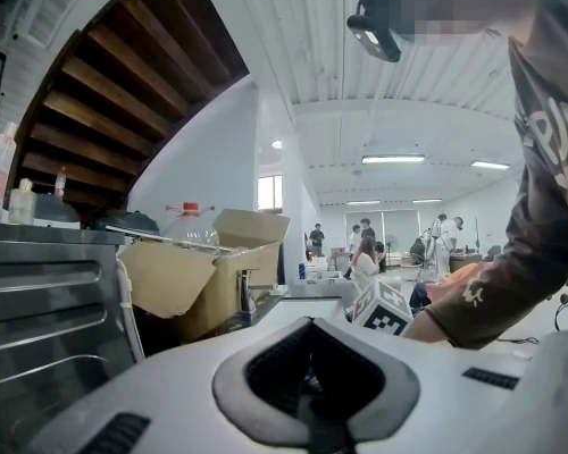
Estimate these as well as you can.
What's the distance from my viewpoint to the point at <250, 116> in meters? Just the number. 1.45
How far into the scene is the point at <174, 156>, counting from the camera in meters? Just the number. 1.63
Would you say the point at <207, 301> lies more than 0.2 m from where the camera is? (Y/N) Y
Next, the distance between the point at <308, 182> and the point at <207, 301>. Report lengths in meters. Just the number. 3.58
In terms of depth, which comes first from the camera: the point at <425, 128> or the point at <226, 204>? point at <226, 204>
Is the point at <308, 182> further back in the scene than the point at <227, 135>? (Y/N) Y
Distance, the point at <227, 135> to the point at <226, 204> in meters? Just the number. 0.67
